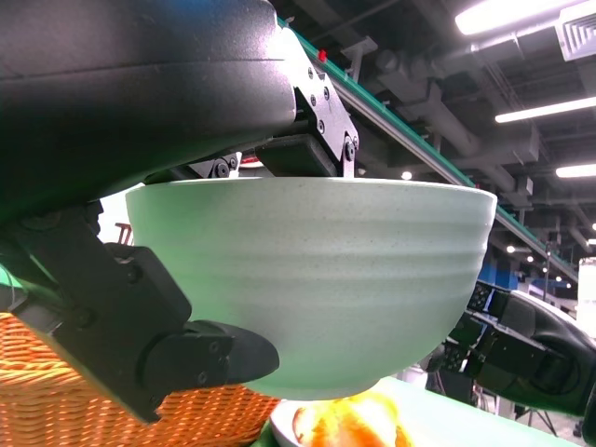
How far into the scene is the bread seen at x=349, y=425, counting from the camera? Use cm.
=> 32.1cm.
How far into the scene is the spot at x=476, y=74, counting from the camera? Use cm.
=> 393.1cm.
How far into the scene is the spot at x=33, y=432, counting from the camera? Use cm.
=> 23.6cm.
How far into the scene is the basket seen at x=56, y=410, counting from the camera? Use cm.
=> 23.8cm.
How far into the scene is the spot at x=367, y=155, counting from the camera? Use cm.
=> 504.5cm.
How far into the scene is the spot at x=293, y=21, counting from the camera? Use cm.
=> 360.8cm.
